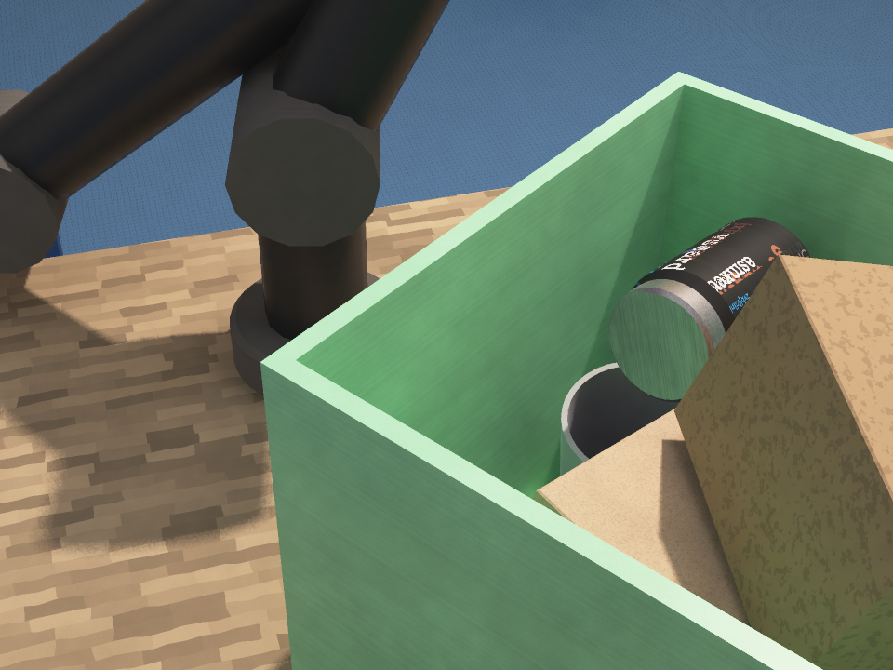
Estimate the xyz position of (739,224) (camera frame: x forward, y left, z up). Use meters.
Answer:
(0.641, -0.143, 0.054)

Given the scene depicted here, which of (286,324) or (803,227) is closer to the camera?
(803,227)

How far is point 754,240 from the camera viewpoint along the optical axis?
2.047ft

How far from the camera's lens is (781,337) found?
0.481 m

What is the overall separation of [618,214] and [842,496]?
263 mm

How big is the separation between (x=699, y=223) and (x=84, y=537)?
0.375m

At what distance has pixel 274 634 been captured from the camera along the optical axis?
673mm

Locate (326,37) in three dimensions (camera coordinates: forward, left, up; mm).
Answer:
(677, 61, 153)

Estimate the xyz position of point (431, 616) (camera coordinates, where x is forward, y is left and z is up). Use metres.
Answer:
(0.513, 0.006, -0.109)

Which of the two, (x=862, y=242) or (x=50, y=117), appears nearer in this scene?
(x=862, y=242)

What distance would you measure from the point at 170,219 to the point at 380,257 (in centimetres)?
121.1

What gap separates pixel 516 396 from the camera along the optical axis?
669 mm

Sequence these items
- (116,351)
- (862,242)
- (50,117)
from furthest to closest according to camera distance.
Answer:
(116,351), (50,117), (862,242)

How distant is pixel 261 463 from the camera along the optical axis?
767 millimetres

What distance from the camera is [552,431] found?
72.3 cm

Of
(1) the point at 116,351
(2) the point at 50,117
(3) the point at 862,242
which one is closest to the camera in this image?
(3) the point at 862,242

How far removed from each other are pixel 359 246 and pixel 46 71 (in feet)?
6.041

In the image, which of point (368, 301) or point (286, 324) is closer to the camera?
point (368, 301)

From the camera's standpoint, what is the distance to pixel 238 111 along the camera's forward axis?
0.727 meters

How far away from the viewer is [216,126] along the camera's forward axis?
2.283 m

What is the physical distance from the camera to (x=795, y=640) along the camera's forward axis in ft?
1.511

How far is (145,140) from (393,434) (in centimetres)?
38.3
